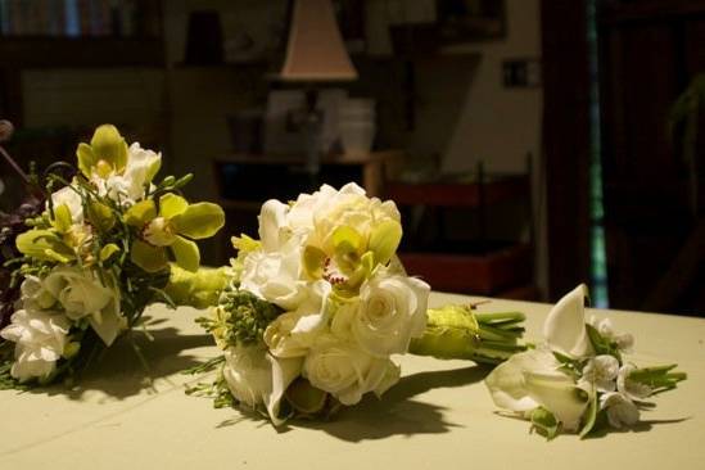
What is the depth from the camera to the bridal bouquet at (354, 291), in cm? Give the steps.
Edge pixels: (216, 403), (523, 316)
Physical size across the view ≈ 32.8 cm
Size in pixels = √((523 - 216)² + (403 - 316)²) = 319 px
Focal length ≈ 1030 px
Distance = focal length × physical size / size in pixels = 1030 × 32.8 / 319 = 105.9 cm
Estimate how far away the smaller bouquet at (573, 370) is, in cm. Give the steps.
Edge pixels: (627, 333), (534, 432)
Physical size across the view ≈ 13.5 cm
Size in pixels = √((627 - 534)² + (432 - 333)²) = 136 px
Distance = focal length × physical size / size in pixels = 1030 × 13.5 / 136 = 102.2 cm
